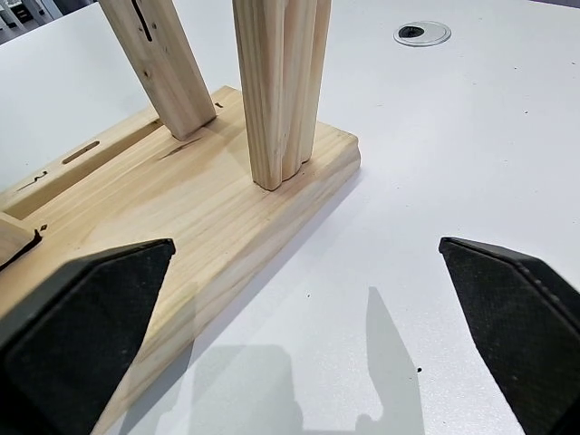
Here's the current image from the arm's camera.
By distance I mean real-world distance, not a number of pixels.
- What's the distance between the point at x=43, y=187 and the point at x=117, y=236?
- 9.7 centimetres
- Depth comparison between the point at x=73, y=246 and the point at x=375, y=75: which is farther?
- the point at x=375, y=75
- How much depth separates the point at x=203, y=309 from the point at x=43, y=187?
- 5.4 centimetres
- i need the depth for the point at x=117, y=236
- 16.1 centimetres
